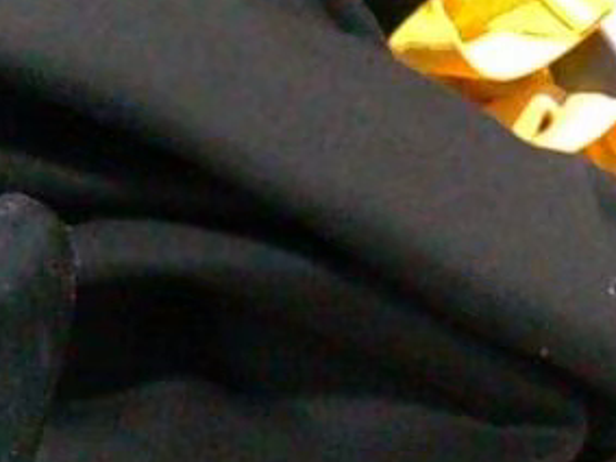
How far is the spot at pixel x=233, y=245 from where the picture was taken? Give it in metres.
0.158m

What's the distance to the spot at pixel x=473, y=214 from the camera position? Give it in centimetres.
16.1cm

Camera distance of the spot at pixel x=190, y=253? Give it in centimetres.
15.6cm

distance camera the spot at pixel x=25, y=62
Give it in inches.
5.3in

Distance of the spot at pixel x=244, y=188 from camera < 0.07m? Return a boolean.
false

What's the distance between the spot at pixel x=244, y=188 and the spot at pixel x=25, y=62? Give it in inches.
1.6in

